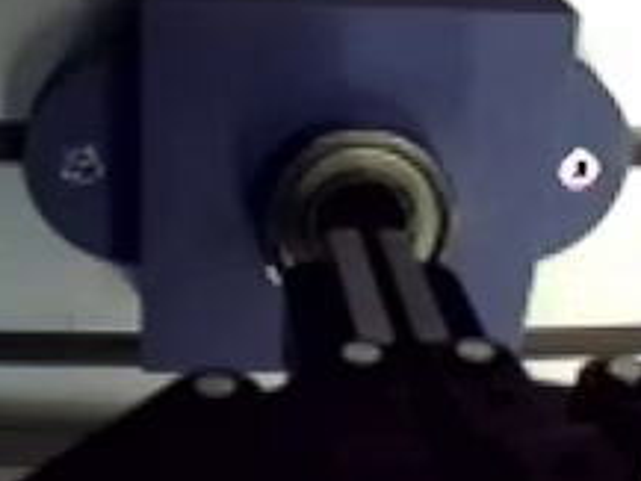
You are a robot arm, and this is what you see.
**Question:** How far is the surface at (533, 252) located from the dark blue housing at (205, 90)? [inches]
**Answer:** 2.8 in

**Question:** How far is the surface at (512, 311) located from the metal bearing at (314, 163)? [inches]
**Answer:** 2.1 in

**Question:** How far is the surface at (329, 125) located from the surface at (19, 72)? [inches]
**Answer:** 2.4 in

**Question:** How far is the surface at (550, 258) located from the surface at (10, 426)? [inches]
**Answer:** 5.0 in

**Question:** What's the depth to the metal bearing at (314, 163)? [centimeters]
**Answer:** 19.0 cm

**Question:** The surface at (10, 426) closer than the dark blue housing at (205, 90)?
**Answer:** no

